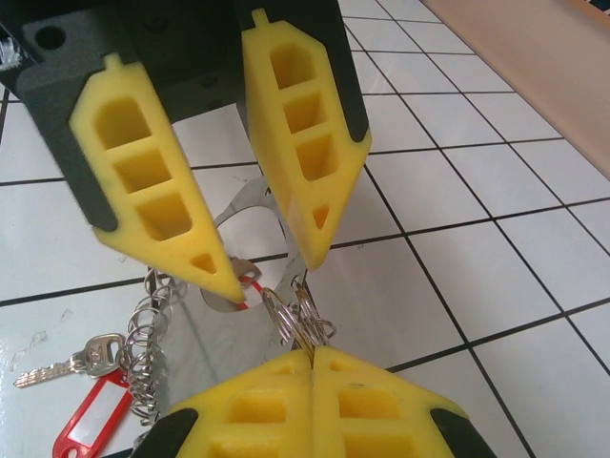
> Rotate the picture 90 degrees anticlockwise: which edge, bottom or top, is the silvery key located at (76, 363) now closer to?
A: bottom B: top
A: bottom
> If the robot grabbed at the view's centre and missed the red tag located at (91, 415), which way should the next attempt move, left or right?
A: left B: right
A: left
